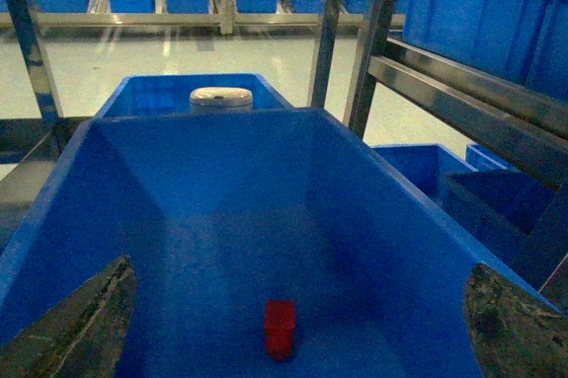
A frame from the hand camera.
Prompt: Does the red block near (280, 327) lie farther from the camera than the dark blue bin near (235, 210), or closer to it? Answer in JSON.
Response: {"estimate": "closer"}

Prompt: Would a person carrying the deep blue bin near (141, 95) over to the dark blue bin near (235, 210) have to move it toward the right or the left side of the photo? Answer in JSON.
Response: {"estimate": "right"}

Prompt: To get the red block near (280, 327) over to the deep blue bin near (141, 95), would it have to go right or left in the image? Answer in JSON.
Response: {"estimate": "left"}

